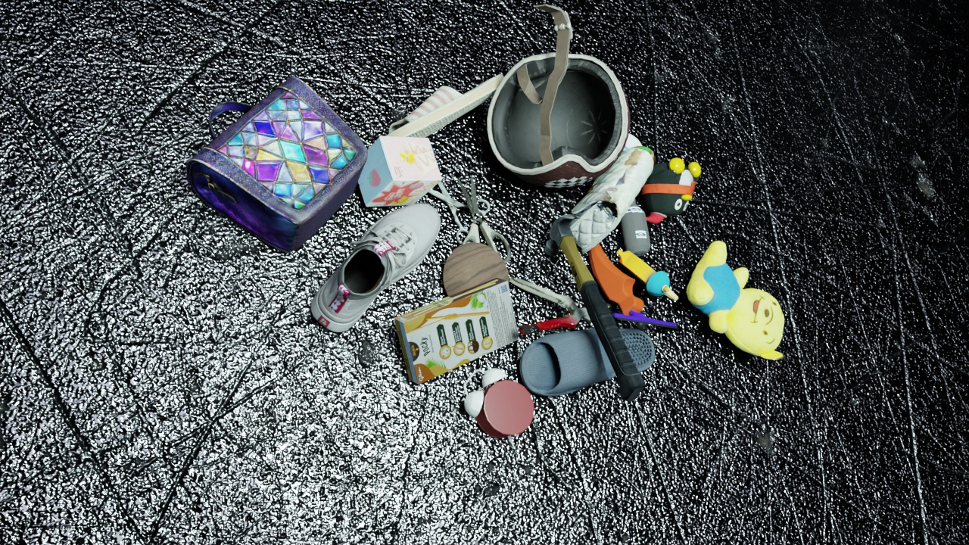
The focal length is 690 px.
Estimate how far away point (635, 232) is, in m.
1.259
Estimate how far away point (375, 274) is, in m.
0.988
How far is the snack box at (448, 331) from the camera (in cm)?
106.6
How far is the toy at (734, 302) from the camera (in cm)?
128.6
